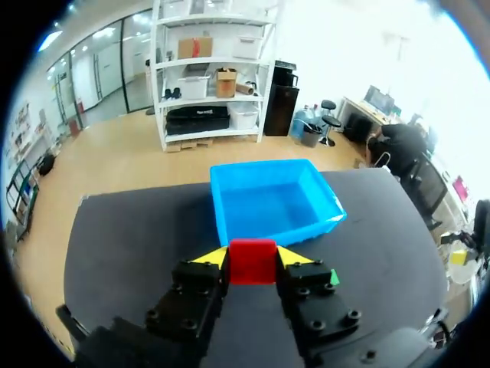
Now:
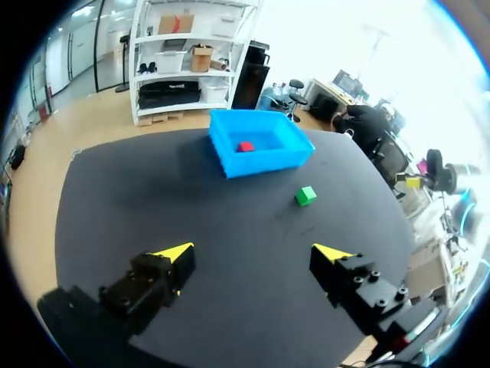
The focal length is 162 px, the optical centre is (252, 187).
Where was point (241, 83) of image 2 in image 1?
[271, 108]
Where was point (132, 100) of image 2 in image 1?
[159, 125]
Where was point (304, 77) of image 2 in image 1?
[335, 97]
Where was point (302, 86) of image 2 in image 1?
[334, 106]
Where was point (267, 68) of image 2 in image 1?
[297, 90]
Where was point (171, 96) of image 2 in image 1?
[199, 122]
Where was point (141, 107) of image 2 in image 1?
[169, 133]
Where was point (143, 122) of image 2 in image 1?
[172, 148]
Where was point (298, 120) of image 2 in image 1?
[333, 144]
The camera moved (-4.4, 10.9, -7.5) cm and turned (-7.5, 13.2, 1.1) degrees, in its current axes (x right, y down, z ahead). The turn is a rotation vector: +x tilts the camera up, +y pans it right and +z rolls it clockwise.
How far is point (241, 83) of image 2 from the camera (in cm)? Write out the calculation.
In image 1: (271, 108)
Lens distortion: too large to triangulate
Estimated depth ≈ 167.2 cm
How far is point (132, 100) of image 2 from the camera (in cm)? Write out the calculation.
In image 1: (159, 125)
Lens distortion: too large to triangulate
Estimated depth ≈ 111.8 cm
